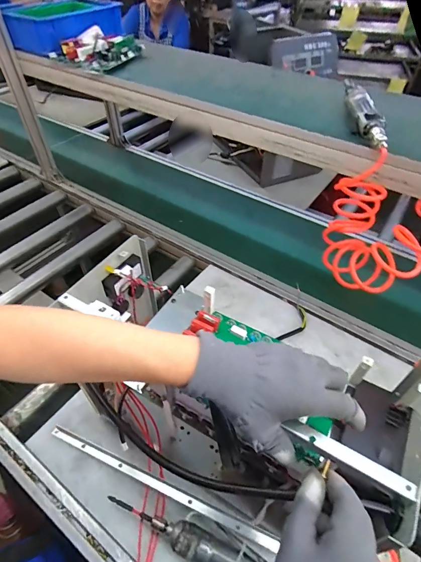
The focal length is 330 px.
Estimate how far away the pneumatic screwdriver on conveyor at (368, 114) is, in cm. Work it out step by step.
Edge pixels: (350, 80), (376, 149)
Actual span ≈ 13.4 cm
Span in pixels = √((376 − 350)² + (149 − 80)²) = 74 px
Distance from the camera = focal length × actual span ÷ span in pixels = 330 × 13.4 ÷ 74 = 59.8 cm
